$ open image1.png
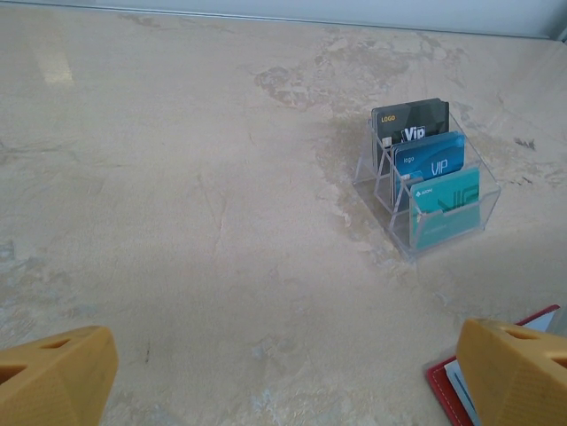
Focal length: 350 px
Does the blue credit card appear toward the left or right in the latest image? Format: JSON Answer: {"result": "right"}
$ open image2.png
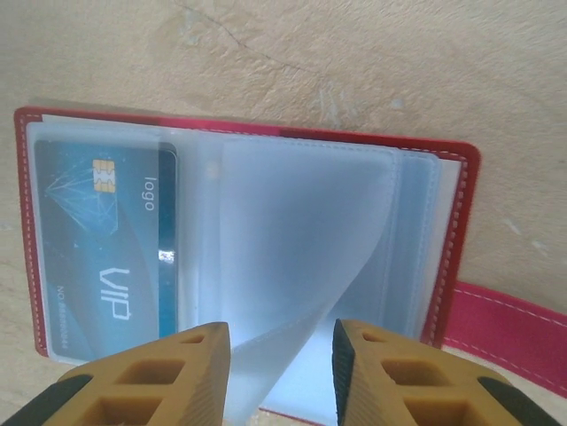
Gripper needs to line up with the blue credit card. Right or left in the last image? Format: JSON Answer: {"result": "left"}
